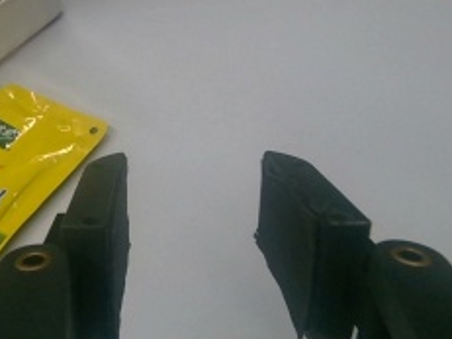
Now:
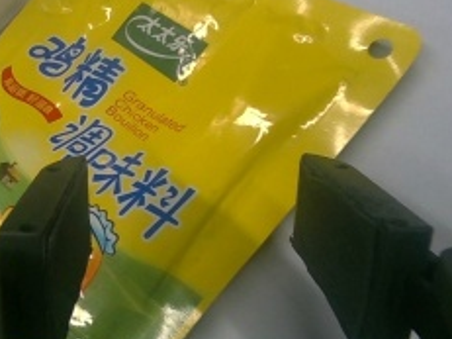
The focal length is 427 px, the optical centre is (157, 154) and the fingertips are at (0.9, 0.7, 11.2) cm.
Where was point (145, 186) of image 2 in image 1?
out of view
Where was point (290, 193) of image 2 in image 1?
[52, 187]
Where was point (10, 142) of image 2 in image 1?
out of view
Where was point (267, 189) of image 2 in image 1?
[41, 186]
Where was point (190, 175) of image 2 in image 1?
[5, 184]
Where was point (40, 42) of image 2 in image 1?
out of view
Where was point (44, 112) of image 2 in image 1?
out of view
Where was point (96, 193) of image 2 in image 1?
out of view
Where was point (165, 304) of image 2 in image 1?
out of view
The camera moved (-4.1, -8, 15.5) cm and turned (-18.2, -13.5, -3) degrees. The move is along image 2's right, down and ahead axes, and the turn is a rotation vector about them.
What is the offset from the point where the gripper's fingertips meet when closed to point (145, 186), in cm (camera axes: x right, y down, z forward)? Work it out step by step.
Match in image 1: out of view, so can't triangulate
Depth by eye: about 13.3 cm
Right of the camera = (x - centre x) * depth / focal length = (145 - 157) * 13.3 / 427 = -0.4 cm
Down from the camera = (y - centre y) * depth / focal length = (186 - 154) * 13.3 / 427 = 1.0 cm
Offset = (right, down, depth) - fingertips = (-0.4, 1.0, 13.3) - (0.9, 0.7, 11.2) = (-1.3, 0.3, 2.1) cm
Would the fingertips close on that exact spot? no
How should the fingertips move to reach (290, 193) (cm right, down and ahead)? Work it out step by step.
Match in image 1: (52, 187)
Lens distortion: small
Corrected for the turn = (52, 187) rotated by (18.2, 13.5, 3) degrees = (156, 47)
Shift in y = 47 - 193 = -146 px
Pixels from centre = 47 - 154 = -107 px
Depth = (focal length * move down - pixels from centre * move ahead) / shift = (427 * (-8) - (-107) * 15.5) / (-146) = (-3416 - (-1658.5)) / (-146) = -1757.5 / (-146) = 12.0 cm
Right of the camera = (x - centre x) * depth / focal length = (290 - 157) * 12.0 / 427 = 3.7 cm
Down from the camera = (y - centre y) * depth / focal length = (193 - 154) * 12.0 / 427 = 1.1 cm
Offset = (right, down, depth) - fingertips = (3.7, 1.1, 12.0) - (0.9, 0.7, 11.2) = (2.8, 0.4, 0.8) cm
Would the fingertips close on that exact spot? maybe
